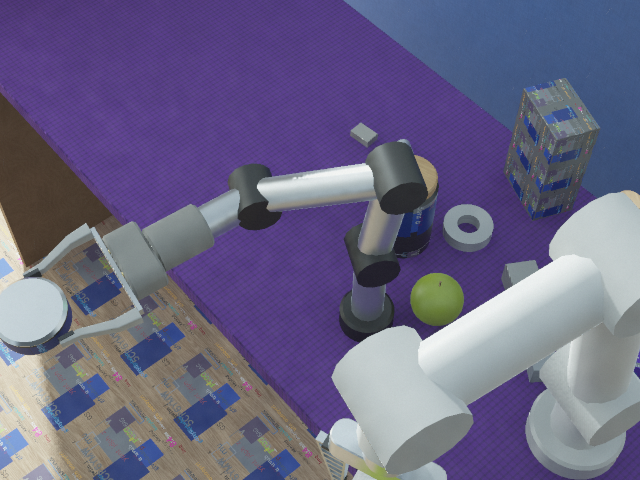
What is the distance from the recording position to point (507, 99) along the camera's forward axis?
2.06 metres

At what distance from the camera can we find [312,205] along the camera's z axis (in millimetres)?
1154

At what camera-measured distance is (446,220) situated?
1415 mm

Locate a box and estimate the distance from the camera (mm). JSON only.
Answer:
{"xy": [550, 148], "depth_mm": 1321}

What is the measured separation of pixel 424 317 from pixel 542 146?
281 mm

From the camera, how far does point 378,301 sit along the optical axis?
126.7 cm

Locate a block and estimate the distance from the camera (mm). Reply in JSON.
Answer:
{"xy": [364, 135], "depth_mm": 1516}

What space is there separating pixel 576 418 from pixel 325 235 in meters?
0.46

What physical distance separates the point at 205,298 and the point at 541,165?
49.0 centimetres

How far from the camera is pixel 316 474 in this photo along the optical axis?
2035 millimetres

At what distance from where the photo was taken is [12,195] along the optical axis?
2138 mm

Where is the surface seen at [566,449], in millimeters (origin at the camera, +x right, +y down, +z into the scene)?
(294, 250, 1196)

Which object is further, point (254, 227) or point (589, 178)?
point (589, 178)

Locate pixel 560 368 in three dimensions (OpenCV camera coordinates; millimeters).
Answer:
(270, 144, 1124)

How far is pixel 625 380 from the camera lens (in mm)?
1053

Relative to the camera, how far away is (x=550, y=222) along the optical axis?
1439 millimetres

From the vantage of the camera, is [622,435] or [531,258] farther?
[531,258]

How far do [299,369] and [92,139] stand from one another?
19.93 inches

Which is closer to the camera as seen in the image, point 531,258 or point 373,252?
point 373,252
